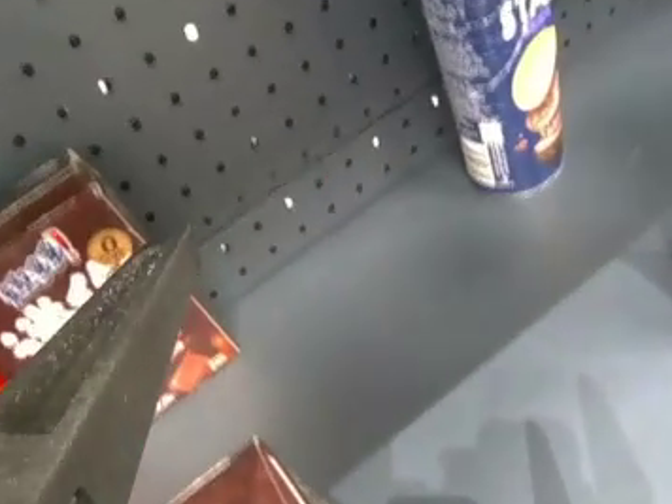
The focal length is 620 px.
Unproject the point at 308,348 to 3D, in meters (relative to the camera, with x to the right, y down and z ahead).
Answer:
(-0.016, 0.058, 0.373)

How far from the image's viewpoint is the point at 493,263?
0.377 metres

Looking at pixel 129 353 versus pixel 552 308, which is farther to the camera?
pixel 552 308

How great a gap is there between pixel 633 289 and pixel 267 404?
218mm

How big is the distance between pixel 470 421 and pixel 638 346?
9.7 centimetres

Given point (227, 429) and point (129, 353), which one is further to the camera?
point (227, 429)

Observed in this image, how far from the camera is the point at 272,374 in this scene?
368 millimetres

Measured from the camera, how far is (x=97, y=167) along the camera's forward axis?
0.310 metres

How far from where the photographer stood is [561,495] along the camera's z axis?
0.269m

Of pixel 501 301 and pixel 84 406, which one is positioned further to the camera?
pixel 501 301

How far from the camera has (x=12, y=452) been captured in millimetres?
77

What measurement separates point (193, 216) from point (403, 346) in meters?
0.139

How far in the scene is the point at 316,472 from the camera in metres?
0.316

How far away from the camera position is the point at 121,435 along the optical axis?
9.4 centimetres

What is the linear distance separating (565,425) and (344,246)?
187 millimetres

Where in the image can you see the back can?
[499, 55]

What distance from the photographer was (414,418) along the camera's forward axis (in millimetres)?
320

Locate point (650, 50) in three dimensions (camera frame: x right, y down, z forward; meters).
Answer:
(0.251, -0.162, 0.485)
